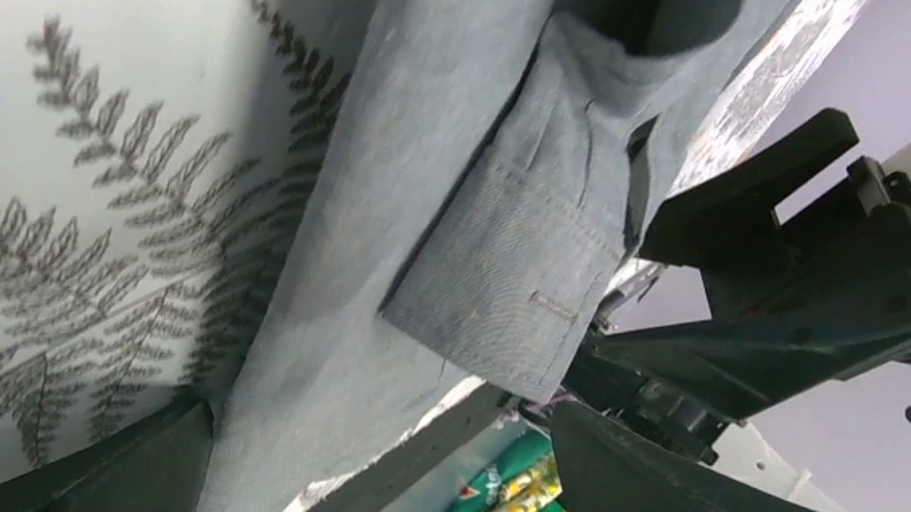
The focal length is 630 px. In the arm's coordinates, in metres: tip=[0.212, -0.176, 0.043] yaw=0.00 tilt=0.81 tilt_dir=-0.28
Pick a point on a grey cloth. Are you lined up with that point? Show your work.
Grey cloth: pixel (333, 382)
Going straight down, the gripper lands at: (322, 357)
Offset right in the picture ≈ 0.003 m
Offset up in the picture ≈ -0.023 m
Picture right, in the arm's axes = (cos(yaw), sin(yaw)) = (cos(0.00), sin(0.00)) = (1.000, 0.000)
Picture up, in the arm's axes = (-sin(yaw), cos(yaw)) = (0.000, 1.000)
Move = offset right × picture right + offset up × picture up = 0.003 × (1.000, 0.000) + (-0.023) × (0.000, 1.000) = (0.003, -0.023) m
Goal = tip + move = (0.212, -0.176) + (0.003, -0.023) = (0.215, -0.199) m
Distance to move = √(0.003² + (-0.023)²) = 0.023 m
Lined up (within 0.02 m)? 0.023 ≥ 0.02, so no
